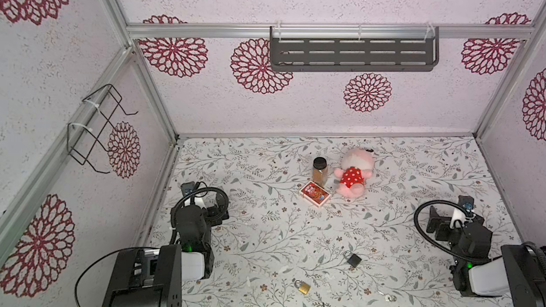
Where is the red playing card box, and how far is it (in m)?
(313, 191), 1.051 m
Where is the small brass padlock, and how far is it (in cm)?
(304, 287), 86.2 cm
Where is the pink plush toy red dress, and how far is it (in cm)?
(358, 166), 106.3 cm
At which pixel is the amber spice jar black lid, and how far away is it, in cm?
(319, 170), 102.2 cm
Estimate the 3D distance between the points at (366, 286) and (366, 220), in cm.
20.5
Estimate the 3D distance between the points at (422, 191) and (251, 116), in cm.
66.7
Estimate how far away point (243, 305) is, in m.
0.843
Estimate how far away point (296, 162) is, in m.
1.157
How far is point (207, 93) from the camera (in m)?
1.132
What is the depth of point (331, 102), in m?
1.181
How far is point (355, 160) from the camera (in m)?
1.067
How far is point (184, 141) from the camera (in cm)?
124.2
